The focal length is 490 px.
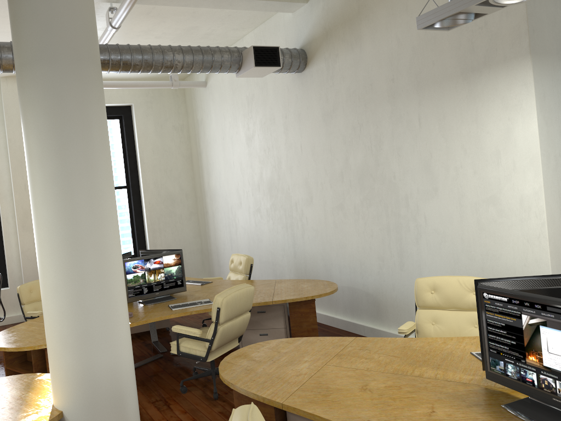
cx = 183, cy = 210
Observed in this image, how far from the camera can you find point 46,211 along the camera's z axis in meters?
2.81

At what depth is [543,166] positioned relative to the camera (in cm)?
395

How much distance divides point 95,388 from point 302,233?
189 inches

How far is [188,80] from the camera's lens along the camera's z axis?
10075mm

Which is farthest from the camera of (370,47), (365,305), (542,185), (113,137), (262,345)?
(113,137)

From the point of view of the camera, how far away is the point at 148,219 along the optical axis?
32.5ft

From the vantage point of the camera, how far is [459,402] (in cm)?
245

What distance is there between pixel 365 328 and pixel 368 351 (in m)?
2.82

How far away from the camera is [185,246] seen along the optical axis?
33.5 ft

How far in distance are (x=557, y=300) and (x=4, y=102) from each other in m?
8.49

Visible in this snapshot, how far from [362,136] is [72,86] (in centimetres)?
400

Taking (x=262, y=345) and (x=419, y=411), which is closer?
(x=419, y=411)

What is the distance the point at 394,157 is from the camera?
5313 mm

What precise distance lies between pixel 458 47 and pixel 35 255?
719 centimetres

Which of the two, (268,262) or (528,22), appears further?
(268,262)

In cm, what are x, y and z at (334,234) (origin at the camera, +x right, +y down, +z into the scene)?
(198, 32, 636)

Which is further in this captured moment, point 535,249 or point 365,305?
point 365,305

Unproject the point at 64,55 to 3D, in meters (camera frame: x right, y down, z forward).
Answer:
(-0.68, -0.89, 2.79)

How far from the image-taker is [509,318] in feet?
7.81

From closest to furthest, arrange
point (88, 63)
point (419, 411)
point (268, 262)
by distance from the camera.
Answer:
point (419, 411), point (88, 63), point (268, 262)

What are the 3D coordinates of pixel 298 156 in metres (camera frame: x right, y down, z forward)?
(1.64, -0.76, 6.88)

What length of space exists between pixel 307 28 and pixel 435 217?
3.04 m

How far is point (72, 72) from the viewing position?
280cm
